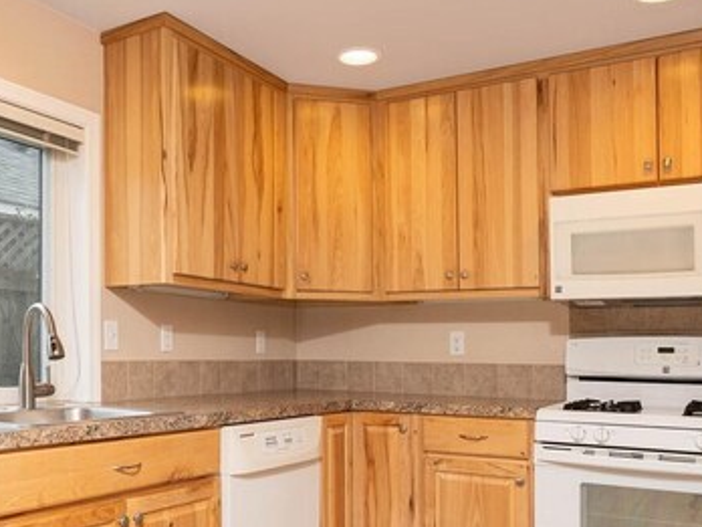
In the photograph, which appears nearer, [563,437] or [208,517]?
[208,517]

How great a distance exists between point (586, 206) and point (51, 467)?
210 cm

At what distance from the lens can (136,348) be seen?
108 inches

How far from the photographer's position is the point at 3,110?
231 cm

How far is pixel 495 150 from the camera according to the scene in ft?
10.3

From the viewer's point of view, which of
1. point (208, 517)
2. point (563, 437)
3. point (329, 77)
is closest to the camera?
point (208, 517)

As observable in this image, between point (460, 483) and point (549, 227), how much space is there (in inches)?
40.6

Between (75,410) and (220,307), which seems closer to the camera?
(75,410)

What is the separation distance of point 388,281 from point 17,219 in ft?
5.05

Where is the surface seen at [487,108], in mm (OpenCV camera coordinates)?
(539, -617, 3180)

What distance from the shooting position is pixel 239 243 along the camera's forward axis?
2.88 metres

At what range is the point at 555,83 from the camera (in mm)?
3072

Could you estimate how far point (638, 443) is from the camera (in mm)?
2489

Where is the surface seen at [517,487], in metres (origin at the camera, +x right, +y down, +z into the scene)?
(0.59, 0.81, 2.69)

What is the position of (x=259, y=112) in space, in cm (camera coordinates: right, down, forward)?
(-38, -60, 307)

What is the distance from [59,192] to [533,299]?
1954mm

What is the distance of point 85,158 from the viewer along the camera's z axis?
2617 millimetres

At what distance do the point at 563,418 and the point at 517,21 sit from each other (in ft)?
4.49

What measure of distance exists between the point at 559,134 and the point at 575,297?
2.11 ft

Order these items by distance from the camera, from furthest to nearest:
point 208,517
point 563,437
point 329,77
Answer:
point 329,77 > point 563,437 > point 208,517

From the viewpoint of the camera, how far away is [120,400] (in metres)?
2.63

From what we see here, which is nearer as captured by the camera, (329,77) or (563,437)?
(563,437)

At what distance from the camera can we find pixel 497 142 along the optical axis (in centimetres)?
314
